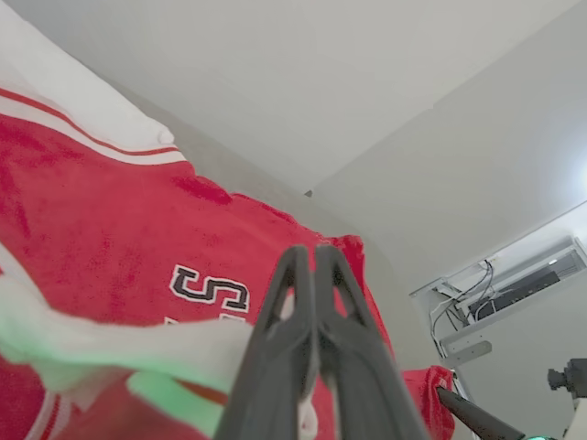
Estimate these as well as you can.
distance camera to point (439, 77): 0.67m
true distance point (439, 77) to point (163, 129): 0.46m
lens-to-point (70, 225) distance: 0.25m
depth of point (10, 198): 0.23m
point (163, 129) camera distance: 0.38m
